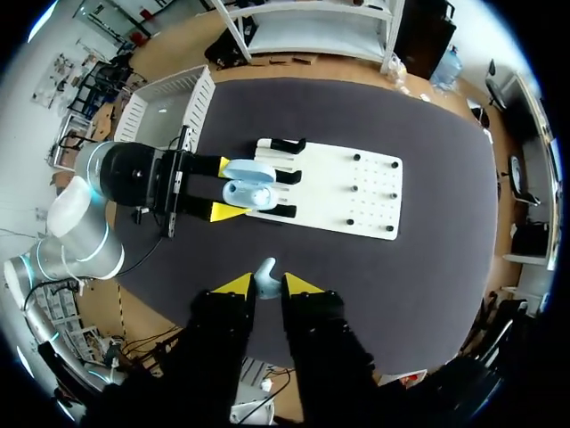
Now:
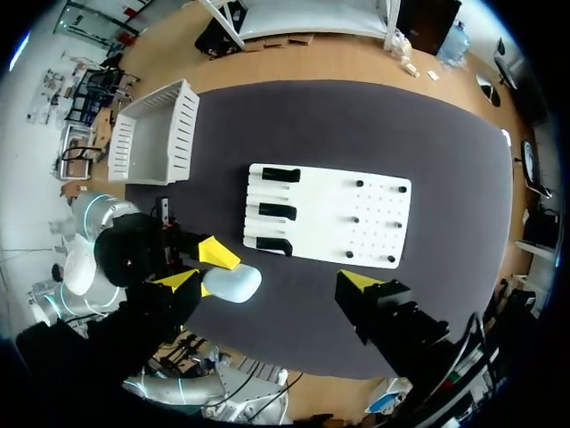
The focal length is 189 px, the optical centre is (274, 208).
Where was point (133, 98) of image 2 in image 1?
hidden
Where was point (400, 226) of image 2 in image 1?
[395, 196]
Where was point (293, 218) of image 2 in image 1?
[298, 180]
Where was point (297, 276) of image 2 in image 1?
[297, 247]
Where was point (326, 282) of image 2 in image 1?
[328, 253]
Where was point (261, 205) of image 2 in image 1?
hidden
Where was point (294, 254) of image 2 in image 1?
[296, 220]
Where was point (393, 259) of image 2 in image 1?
[391, 229]
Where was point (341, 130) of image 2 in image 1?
[340, 117]
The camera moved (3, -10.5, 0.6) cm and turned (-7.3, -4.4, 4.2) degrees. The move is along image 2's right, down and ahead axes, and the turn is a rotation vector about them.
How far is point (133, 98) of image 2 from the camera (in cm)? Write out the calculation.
Same point in image 1: hidden, so can't triangulate
Depth: about 161.1 cm
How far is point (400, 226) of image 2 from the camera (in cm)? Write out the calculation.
Same point in image 1: (395, 196)
Lens distortion: too large to triangulate
Depth: about 26.4 cm
